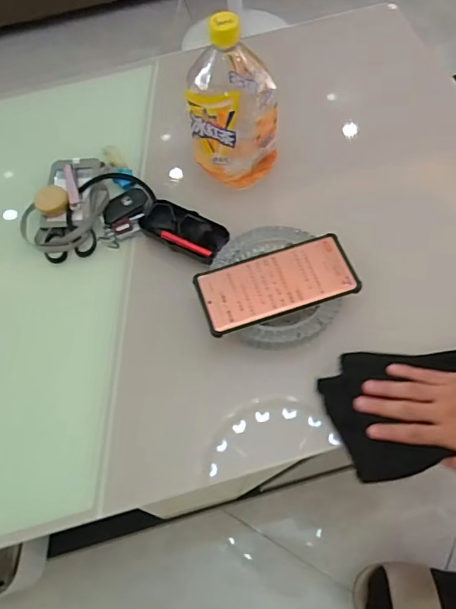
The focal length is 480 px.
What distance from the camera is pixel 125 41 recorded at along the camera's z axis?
157.4cm

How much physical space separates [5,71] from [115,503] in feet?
5.430

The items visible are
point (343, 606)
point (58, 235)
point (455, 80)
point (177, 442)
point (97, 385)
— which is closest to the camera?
point (177, 442)

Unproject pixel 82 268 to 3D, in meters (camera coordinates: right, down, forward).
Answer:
(-0.217, -0.053, 0.724)

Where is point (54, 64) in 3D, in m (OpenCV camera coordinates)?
(-0.589, -0.814, 1.640)

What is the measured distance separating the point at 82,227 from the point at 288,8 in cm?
132.5

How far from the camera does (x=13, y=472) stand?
618 millimetres

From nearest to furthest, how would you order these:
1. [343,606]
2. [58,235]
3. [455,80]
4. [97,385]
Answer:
[58,235] < [97,385] < [343,606] < [455,80]

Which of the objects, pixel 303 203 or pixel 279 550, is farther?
pixel 303 203

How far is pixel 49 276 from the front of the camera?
2.377 ft

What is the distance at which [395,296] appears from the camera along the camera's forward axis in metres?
1.426

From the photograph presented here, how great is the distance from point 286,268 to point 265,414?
163mm

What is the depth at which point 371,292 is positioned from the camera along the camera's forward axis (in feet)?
4.788

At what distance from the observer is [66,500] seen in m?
0.605

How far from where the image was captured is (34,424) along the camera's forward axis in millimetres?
660

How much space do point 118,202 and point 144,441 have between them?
0.985ft

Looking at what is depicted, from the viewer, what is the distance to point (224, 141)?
1.819ft

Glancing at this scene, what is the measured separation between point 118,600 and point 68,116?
818mm

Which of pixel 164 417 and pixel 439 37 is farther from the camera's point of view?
pixel 439 37

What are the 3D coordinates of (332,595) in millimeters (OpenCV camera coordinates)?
(177, 491, 816)

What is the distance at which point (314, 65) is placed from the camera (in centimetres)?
139.4

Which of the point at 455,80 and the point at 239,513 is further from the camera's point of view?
the point at 455,80

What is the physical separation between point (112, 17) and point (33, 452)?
147.7 cm
